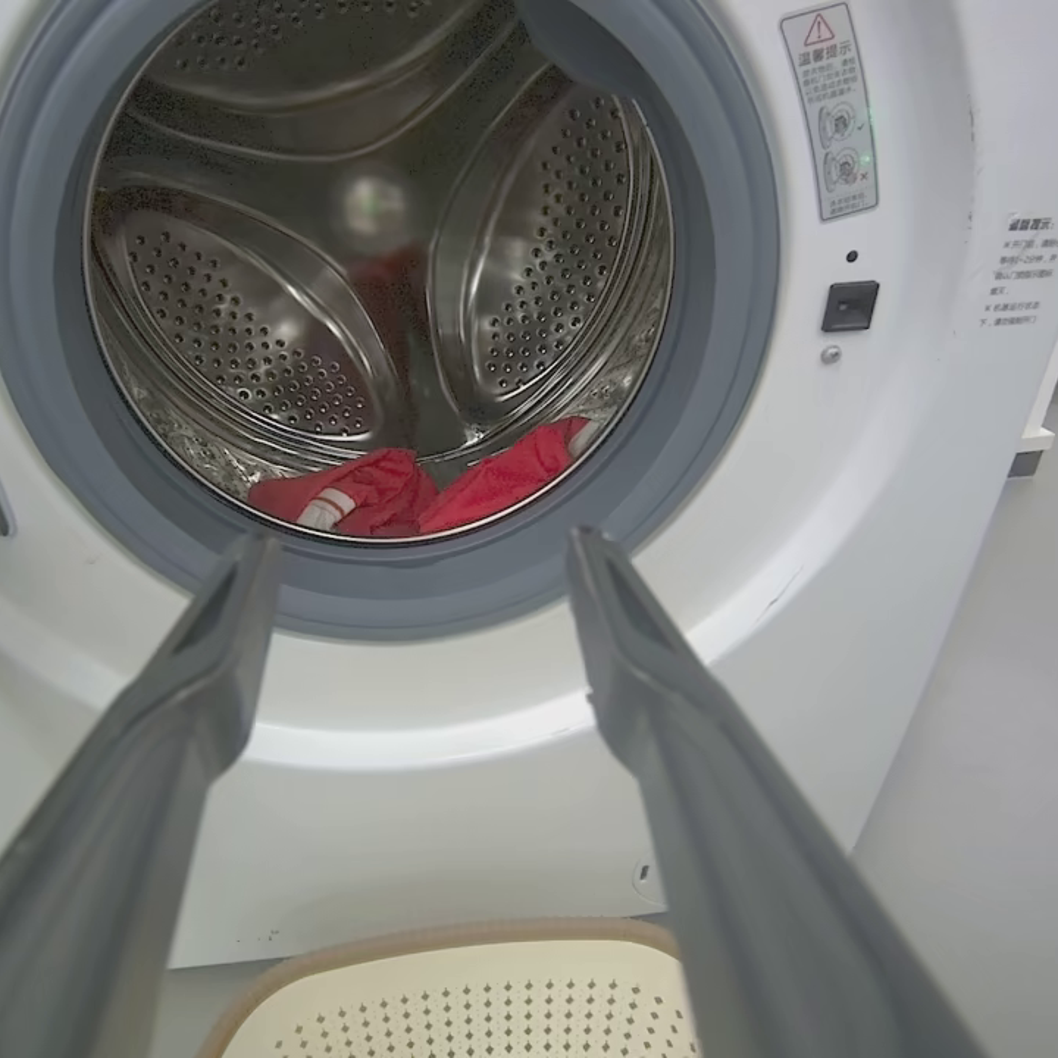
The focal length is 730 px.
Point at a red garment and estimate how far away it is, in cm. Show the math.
Position in the image: (512, 475)
Edge pixels: (419, 531), (577, 434)
Span in pixels = √((577 − 419)² + (531 − 434)²) = 185 px
True span ≈ 12.9 cm
Depth = focal length × true span / span in pixels = 730 × 12.9 / 185 = 50.9 cm
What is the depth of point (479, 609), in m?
0.405
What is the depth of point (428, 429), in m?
0.775
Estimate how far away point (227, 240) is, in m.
0.658
